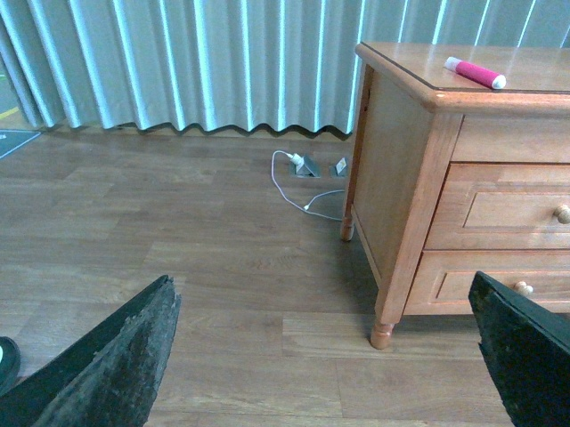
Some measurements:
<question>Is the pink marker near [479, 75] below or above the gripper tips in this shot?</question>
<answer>above</answer>
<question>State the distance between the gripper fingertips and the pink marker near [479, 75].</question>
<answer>approx 0.443 meters</answer>
